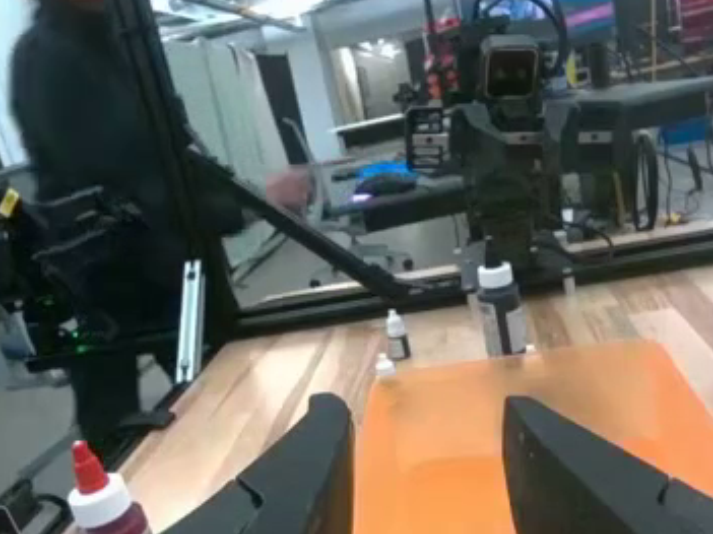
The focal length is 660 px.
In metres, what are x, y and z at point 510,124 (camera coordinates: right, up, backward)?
(0.132, 0.121, -0.572)

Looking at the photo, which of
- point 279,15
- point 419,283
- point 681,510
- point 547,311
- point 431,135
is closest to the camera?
point 681,510

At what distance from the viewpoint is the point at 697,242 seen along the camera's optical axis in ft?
2.486

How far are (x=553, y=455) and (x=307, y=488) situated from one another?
3.2 cm

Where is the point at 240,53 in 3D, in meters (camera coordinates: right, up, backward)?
(-0.830, 1.521, -4.840)

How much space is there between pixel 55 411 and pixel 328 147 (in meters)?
2.678

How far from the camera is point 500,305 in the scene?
53.9 centimetres

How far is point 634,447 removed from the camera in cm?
41.7

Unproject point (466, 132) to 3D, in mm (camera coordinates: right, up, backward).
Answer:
(92, 111, -559)

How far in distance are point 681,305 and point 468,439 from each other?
299 millimetres

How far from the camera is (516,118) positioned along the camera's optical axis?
57.2 centimetres

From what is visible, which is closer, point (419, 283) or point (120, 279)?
point (419, 283)

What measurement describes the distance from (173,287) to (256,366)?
252 mm

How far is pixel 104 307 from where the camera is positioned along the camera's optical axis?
0.898 meters

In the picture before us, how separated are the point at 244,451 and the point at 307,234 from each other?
314 mm

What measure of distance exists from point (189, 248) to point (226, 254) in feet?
0.232

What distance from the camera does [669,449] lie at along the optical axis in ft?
1.310

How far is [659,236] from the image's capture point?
0.801m

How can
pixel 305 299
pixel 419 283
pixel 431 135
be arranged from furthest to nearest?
pixel 305 299, pixel 419 283, pixel 431 135

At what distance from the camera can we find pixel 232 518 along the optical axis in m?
0.065

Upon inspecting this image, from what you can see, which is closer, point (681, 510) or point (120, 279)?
point (681, 510)

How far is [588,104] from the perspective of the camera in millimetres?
561

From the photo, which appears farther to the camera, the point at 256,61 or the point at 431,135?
the point at 256,61
